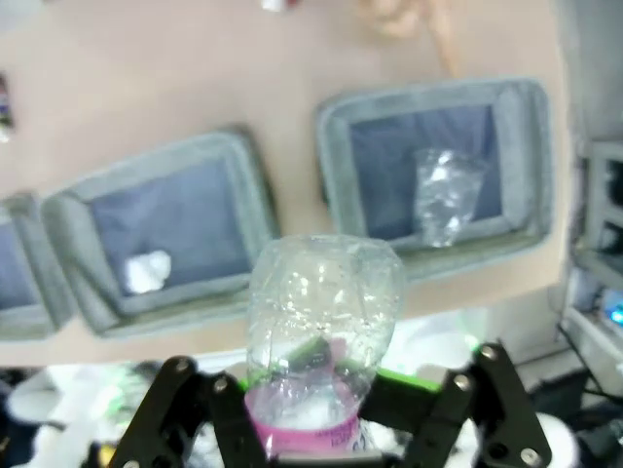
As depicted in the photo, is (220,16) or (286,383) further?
(220,16)

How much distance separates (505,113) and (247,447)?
0.490 metres

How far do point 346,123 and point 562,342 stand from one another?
1.964 metres

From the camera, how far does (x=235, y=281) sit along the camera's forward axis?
1.583 ft

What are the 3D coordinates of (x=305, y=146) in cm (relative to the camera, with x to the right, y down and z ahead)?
(-0.4, -12.2, 43.2)

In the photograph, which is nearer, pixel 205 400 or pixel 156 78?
pixel 205 400

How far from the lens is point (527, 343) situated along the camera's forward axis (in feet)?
5.421

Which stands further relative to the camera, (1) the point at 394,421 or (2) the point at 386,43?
(2) the point at 386,43

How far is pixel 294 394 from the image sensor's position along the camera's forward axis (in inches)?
3.76

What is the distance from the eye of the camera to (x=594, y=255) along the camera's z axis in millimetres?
1318

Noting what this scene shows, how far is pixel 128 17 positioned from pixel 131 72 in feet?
0.269

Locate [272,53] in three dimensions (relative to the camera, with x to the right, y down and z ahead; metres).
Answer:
(-0.045, -0.233, 0.391)

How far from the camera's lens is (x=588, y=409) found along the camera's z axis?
1.126 meters

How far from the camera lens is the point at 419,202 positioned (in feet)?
1.471

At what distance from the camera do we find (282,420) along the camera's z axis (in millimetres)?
94

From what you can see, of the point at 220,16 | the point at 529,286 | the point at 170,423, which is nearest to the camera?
the point at 170,423

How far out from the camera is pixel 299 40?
1.267 ft

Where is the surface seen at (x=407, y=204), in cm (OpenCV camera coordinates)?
(12.9, -5.3, 45.4)

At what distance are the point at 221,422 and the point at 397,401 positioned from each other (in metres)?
0.057

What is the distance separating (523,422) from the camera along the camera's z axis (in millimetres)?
75

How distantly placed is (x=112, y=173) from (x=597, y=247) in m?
1.852

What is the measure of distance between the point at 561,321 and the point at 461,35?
185.9cm

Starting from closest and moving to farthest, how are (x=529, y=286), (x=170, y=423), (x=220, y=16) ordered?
(x=170, y=423) < (x=220, y=16) < (x=529, y=286)
